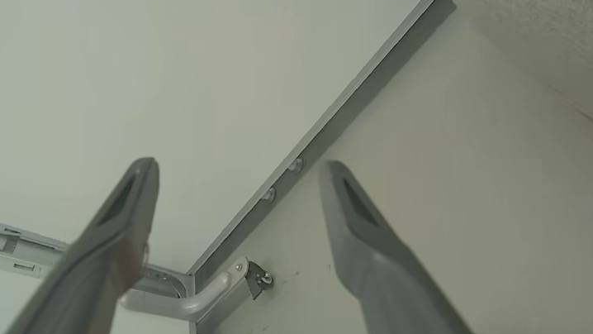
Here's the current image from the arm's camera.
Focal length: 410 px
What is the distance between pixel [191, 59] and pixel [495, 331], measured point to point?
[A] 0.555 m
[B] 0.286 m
[A]
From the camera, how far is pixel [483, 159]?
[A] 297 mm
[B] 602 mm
[B]
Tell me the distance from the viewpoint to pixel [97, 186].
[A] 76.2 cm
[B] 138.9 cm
[A]
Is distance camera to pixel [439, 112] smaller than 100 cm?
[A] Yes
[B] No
[A]
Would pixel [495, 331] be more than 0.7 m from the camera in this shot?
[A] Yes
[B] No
[B]
